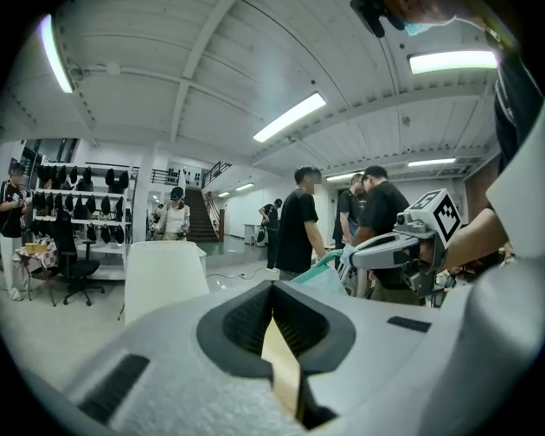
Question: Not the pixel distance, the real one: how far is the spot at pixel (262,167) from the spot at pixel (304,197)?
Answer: about 314 cm

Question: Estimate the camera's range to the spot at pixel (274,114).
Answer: about 183 cm

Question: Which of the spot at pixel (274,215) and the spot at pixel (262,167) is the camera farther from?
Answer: the spot at pixel (262,167)

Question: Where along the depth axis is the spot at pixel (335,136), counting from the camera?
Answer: about 224 cm

